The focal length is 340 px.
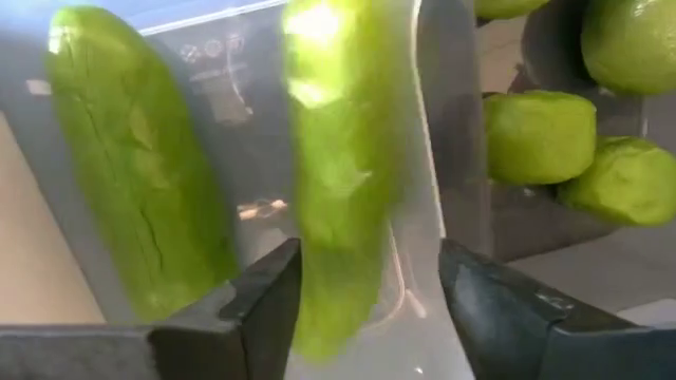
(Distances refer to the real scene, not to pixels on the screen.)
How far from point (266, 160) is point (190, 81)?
0.046 metres

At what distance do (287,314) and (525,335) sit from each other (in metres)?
0.054

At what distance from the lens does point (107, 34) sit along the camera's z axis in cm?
10.5

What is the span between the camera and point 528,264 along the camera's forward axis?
0.660 ft

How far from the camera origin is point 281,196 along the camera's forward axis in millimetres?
162

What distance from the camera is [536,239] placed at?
0.196 metres

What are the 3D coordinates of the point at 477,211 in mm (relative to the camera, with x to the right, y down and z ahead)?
(73, 10, 182)

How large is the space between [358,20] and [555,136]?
3.81 inches

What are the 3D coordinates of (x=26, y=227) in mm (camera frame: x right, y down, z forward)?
(-136, 15, 146)

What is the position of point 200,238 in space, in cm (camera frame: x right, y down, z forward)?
(-5.2, 1.6, 12.6)

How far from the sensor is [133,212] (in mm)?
114

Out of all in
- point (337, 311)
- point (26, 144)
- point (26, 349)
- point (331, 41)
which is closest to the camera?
point (26, 349)

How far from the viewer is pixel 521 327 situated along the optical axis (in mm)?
65

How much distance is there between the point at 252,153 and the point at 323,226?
0.061 metres

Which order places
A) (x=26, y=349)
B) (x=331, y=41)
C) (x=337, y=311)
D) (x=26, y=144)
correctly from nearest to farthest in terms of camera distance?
(x=26, y=349) → (x=331, y=41) → (x=337, y=311) → (x=26, y=144)

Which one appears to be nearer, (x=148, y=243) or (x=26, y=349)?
(x=26, y=349)

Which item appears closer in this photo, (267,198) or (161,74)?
(161,74)

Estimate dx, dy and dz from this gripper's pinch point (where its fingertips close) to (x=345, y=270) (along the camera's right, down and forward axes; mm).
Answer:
(-8, 7, 7)

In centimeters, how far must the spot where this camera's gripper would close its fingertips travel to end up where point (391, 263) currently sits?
7.3

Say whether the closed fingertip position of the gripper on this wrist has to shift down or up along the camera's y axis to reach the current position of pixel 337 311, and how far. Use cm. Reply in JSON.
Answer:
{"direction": "down", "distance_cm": 2.3}

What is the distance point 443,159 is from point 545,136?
0.044 metres

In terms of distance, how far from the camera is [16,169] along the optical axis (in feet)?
0.467

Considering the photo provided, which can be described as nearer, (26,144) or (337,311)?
(337,311)

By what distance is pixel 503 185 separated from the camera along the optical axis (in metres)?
0.184

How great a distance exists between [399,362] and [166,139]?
0.566 ft

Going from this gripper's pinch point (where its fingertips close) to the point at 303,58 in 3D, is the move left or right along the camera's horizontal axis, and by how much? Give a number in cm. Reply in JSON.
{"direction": "left", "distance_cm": 2.1}

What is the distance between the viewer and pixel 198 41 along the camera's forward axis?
5.50 inches
